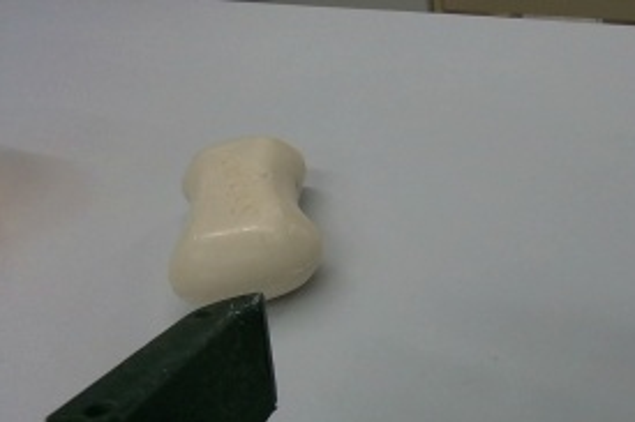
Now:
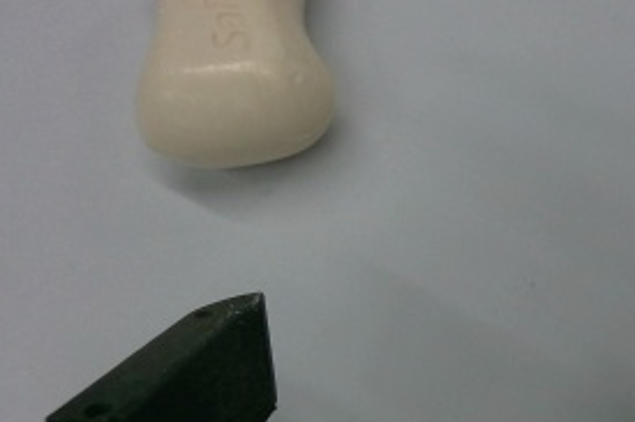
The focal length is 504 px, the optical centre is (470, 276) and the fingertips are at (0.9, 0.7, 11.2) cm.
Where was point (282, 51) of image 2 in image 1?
[282, 215]
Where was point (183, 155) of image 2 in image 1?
[204, 295]
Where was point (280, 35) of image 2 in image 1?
[280, 205]
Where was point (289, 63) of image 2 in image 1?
[286, 222]
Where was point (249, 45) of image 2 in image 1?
[257, 213]
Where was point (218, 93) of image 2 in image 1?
[233, 246]
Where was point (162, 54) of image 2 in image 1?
[193, 228]
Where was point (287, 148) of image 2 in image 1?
[285, 282]
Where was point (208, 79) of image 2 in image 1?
[226, 238]
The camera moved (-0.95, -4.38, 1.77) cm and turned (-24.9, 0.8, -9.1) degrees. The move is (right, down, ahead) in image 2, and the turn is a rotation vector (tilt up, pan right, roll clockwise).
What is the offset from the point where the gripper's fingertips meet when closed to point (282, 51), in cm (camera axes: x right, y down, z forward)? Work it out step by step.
In image 1: (282, 215)
Lens distortion: small
With the camera's turn undone = (282, 215) rotated by (24.9, -0.8, 9.1) degrees = (272, -75)
Parallax in y = -75 - 51 = -126 px
Pixels from centre = -75 - 276 = -351 px
Depth = (focal length × move down - pixels from centre × move ahead) / parallax = (504 × (-4.38) - (-351) × 1.77) / (-126) = (-2207.52 - (-621.27)) / (-126) = -1586.25 / (-126) = 12.6 cm
Right of the camera = (x - centre x) × depth / focal length = (282 - 470) × 12.6 / 504 = -4.7 cm
Down from the camera = (y - centre y) × depth / focal length = (51 - 276) × 12.6 / 504 = -5.6 cm
Offset = (right, down, depth) - fingertips = (-4.7, -5.6, 12.6) - (0.9, 0.7, 11.2) = (-5.6, -6.3, 1.4) cm
Would the fingertips close on that exact spot? no
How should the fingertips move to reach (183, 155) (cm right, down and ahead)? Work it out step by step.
In image 1: (204, 295)
Lens distortion: small
With the camera's turn undone = (204, 295) rotated by (24.9, -0.8, 9.1) degrees = (186, 15)
Parallax in y = 15 - 155 = -140 px
Pixels from centre = 15 - 276 = -261 px
Depth = (focal length × move down - pixels from centre × move ahead) / parallax = (504 × (-4.38) - (-261) × 1.77) / (-140) = (-2207.52 - (-461.97)) / (-140) = -1745.55 / (-140) = 12.5 cm
Right of the camera = (x - centre x) × depth / focal length = (183 - 470) × 12.5 / 504 = -7.1 cm
Down from the camera = (y - centre y) × depth / focal length = (155 - 276) × 12.5 / 504 = -3.0 cm
Offset = (right, down, depth) - fingertips = (-7.1, -3.0, 12.5) - (0.9, 0.7, 11.2) = (-8.0, -3.7, 1.3) cm
Would the fingertips close on that exact spot? no
